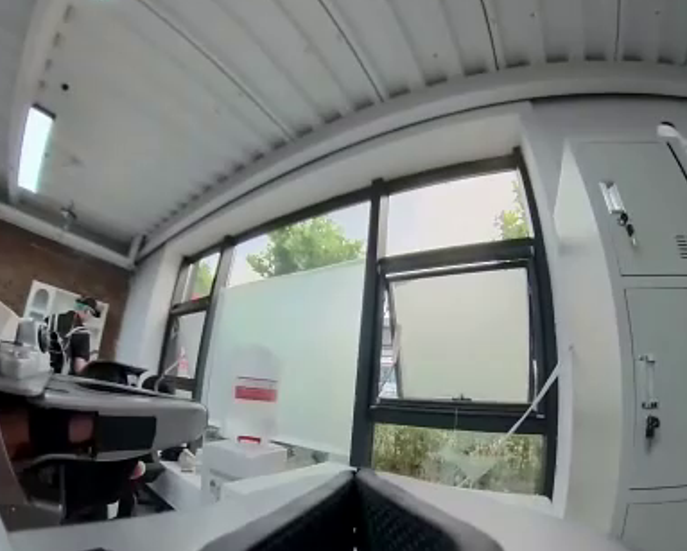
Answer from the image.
(1) How far away from the viewer does the spot at column 467, row 158 sit?
(A) 6.19 m (B) 3.18 m (C) 1.63 m
Solution: (C)
(2) Work out how far the spot at column 334, row 322 is from the spot at column 239, row 252.
(A) 2.62 m (B) 1.43 m
Solution: (B)
(3) distance from camera to the spot at column 334, row 322?
(A) 1.02 m (B) 1.68 m (C) 2.78 m
Solution: (B)
(4) Does the spot at column 368, row 406 appear closer to the camera than the spot at column 282, row 255 in this picture?
(A) Yes (B) No
Solution: (A)
(5) What's the spatial distance between the spot at column 395, row 149 and the spot at column 467, row 158?
(A) 0.76 m (B) 0.46 m
Solution: (B)
(6) Tell me the distance between the camera and the spot at column 153, row 191.
(A) 9.45 m (B) 4.87 m (C) 2.51 m
Solution: (C)
(7) Does the spot at column 239, row 252 appear closer to the camera than the spot at column 395, row 149 in this picture?
(A) No (B) Yes
Solution: (A)
